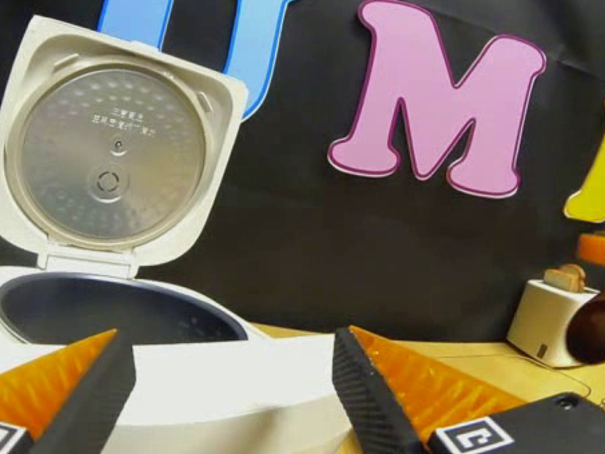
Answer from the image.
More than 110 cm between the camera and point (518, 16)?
no
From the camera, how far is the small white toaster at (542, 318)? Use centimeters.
71.7 cm
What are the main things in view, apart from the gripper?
Open rice cooker, toaster, table, colourful letters, black backdrop
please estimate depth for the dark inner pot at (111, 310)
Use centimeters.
36.0 cm
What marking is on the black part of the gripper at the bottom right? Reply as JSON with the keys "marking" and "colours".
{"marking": "square printed marker", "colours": ["black", "white"]}
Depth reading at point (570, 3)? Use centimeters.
59.1 cm
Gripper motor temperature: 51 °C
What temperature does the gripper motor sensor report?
51 °C
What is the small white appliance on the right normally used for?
Toasting bread
